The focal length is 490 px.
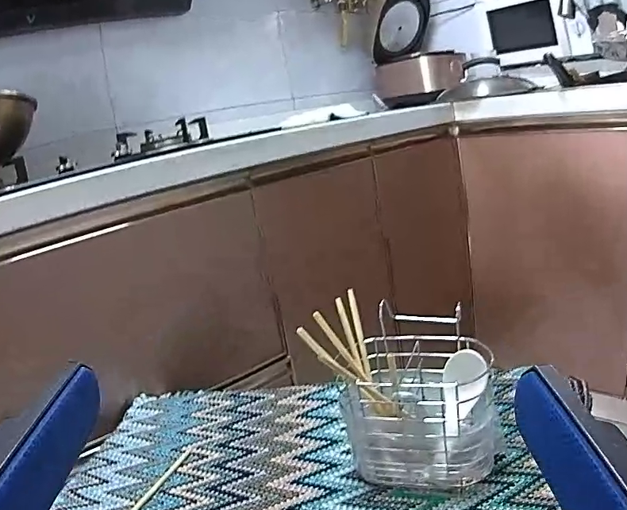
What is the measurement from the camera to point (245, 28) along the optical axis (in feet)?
4.536

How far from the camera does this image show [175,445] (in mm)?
570

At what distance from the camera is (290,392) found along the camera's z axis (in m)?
0.647

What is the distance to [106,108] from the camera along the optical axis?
114.8 cm

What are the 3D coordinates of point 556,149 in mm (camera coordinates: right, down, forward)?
(533, -223, 958)

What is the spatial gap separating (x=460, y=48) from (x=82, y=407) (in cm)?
180.3

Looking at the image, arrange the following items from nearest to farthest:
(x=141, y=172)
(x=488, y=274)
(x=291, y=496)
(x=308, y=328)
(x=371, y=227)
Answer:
(x=291, y=496), (x=141, y=172), (x=308, y=328), (x=371, y=227), (x=488, y=274)

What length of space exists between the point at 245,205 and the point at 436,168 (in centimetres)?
52.8

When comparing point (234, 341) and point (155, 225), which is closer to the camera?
point (155, 225)

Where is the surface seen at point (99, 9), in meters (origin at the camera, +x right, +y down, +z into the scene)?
(-0.539, -0.610, 1.032)

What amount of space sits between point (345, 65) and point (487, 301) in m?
0.962

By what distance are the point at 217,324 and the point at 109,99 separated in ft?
2.412

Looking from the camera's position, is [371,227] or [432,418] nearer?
[432,418]

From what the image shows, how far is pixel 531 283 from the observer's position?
1109 mm

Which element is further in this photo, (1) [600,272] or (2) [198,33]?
(2) [198,33]

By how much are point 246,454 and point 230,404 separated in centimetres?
11.9

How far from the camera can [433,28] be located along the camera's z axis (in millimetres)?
1668

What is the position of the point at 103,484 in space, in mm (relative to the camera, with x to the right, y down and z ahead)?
(-248, 278, 501)

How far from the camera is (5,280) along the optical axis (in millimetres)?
551

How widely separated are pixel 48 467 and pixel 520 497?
0.429 m

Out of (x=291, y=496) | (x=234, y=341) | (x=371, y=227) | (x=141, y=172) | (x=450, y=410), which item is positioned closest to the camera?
(x=450, y=410)

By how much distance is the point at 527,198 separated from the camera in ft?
3.451

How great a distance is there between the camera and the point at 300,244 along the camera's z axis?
87.0 cm
